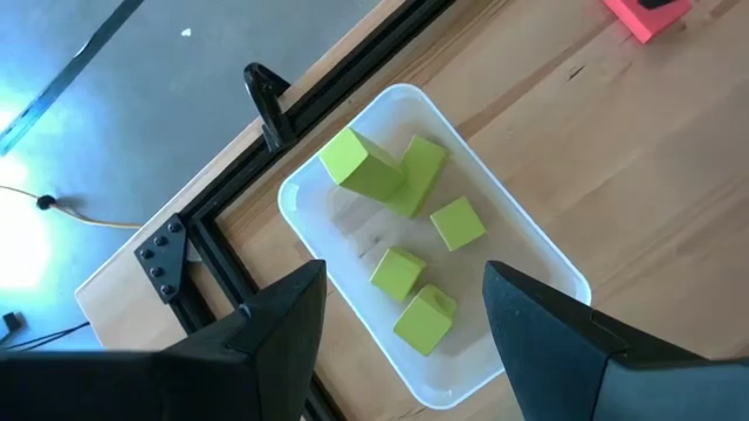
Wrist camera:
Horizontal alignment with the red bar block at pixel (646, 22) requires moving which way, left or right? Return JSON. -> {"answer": "right"}
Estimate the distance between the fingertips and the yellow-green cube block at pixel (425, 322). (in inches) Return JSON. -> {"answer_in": 5.8}
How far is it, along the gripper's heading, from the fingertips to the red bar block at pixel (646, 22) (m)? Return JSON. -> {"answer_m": 0.193}
